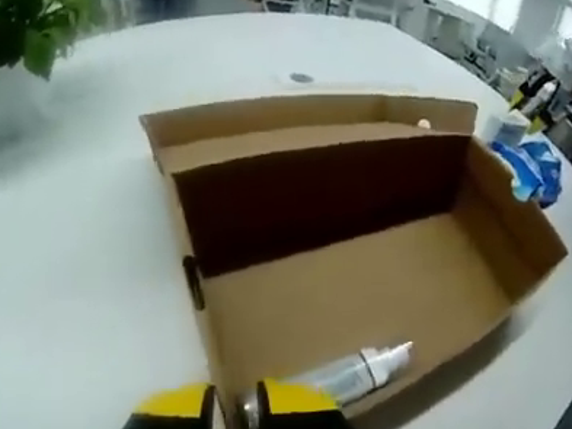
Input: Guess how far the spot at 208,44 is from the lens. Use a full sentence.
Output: The distance between the lens and the spot at 208,44 is 593 mm.
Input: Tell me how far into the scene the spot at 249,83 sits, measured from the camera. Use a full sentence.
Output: The spot at 249,83 appears at a camera distance of 458 mm.
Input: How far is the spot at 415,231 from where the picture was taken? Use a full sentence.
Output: The range from the camera to the spot at 415,231 is 287 mm.
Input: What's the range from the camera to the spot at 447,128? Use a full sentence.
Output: The distance from the camera to the spot at 447,128 is 304 mm.
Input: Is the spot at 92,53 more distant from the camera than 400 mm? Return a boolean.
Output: True
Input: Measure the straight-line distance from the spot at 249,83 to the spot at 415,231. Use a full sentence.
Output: The distance separating the spot at 249,83 and the spot at 415,231 is roughly 335 mm.
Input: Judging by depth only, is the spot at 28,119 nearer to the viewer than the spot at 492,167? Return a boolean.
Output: False
